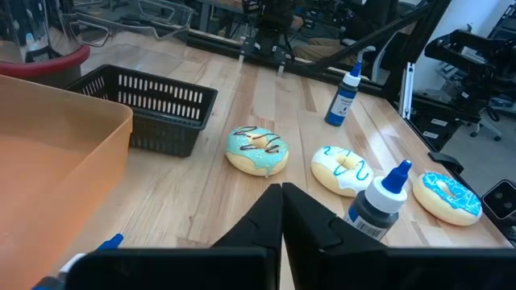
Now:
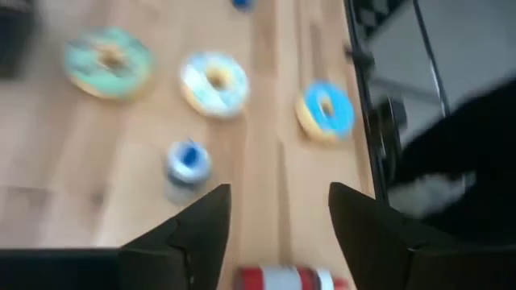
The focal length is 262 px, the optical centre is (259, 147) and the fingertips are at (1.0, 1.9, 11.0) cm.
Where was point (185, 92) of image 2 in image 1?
[320, 171]
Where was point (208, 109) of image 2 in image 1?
[344, 183]
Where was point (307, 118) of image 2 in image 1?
[431, 196]
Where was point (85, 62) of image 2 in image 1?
[244, 143]
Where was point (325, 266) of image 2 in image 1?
out of view
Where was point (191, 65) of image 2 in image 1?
[322, 151]
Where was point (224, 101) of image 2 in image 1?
[357, 177]
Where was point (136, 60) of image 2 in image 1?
[281, 144]
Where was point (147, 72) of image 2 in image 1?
[288, 154]
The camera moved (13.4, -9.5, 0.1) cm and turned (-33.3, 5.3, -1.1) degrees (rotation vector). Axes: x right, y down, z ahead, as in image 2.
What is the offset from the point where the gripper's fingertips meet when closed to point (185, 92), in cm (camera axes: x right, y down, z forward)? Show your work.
Match in image 1: (320, 171)
Lens distortion: small
Without the rotation = (320, 171) rotated by (33.3, -5.3, 1.1) degrees = (301, 9)
Shift in x = 301 - 185 = 116 px
Pixels from centre = 301 - 259 = 42 px
Depth = (focal length * move right - pixels from centre * move ahead) / shift = (262 * 13.4 - 42 * 0.1) / 116 = (3510.8 - 4.2) / 116 = 3506.6 / 116 = 30.2 cm
Right of the camera = (x - centre x) * depth / focal length = (185 - 259) * 30.2 / 262 = -8.5 cm
Down from the camera = (y - centre y) * depth / focal length = (92 - 147) * 30.2 / 262 = -6.3 cm
Offset = (right, down, depth) - fingertips = (-8.5, -6.3, 30.2) - (1.0, 1.9, 11.0) = (-9.5, -8.2, 19.2) cm
Between the fingers? no
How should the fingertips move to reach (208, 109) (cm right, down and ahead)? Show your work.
Match in image 1: (344, 183)
Lens distortion: small
Without the rotation = (344, 183) rotated by (33.3, -5.3, 1.1) degrees = (325, 25)
Shift in x = 325 - 208 = 117 px
Pixels from centre = 325 - 259 = 66 px
Depth = (focal length * move right - pixels from centre * move ahead) / shift = (262 * 13.4 - 66 * 0.1) / 117 = (3510.8 - 6.6) / 117 = 3504.2 / 117 = 30.0 cm
Right of the camera = (x - centre x) * depth / focal length = (208 - 259) * 30.0 / 262 = -5.8 cm
Down from the camera = (y - centre y) * depth / focal length = (109 - 147) * 30.0 / 262 = -4.4 cm
Offset = (right, down, depth) - fingertips = (-5.8, -4.4, 30.0) - (1.0, 1.9, 11.0) = (-6.8, -6.3, 19.0) cm
Between the fingers? no
